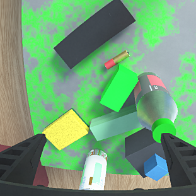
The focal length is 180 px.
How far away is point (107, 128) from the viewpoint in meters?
0.376

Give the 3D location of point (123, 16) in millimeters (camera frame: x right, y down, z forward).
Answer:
(40, -138, 284)

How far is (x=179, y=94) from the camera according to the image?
36.0 cm

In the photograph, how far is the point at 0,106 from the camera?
53.87 inches

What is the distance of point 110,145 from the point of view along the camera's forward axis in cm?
43.5

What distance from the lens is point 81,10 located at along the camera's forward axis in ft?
1.045

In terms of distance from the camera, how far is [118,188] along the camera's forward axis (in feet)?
5.203

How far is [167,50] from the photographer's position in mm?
328

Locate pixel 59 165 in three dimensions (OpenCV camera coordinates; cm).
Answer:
(-11.3, 19.1, 48.8)

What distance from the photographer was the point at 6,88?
4.228 feet

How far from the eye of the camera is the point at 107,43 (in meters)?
0.339

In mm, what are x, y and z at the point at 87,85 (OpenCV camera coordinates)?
(-22, -26, 379)

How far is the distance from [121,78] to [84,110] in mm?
129
